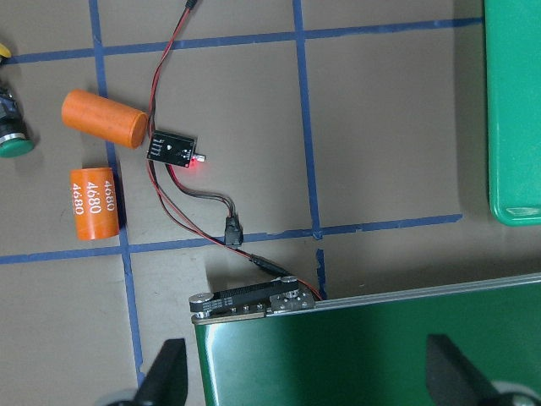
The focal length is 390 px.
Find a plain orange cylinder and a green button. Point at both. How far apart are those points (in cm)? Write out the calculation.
Plain orange cylinder: pixel (89, 113), depth: about 42.5 cm
Green button: pixel (12, 148), depth: about 44.5 cm
Offset across the image: about 10.4 cm
Depth offset = 44.5 - 42.5 = 2.0 cm
Distance = sqrt(offset across the image^2 + depth offset^2) = sqrt(10.4^2 + 2.0^2) = 10.6 cm
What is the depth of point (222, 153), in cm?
47.9
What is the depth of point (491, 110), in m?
0.467
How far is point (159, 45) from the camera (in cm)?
46.6
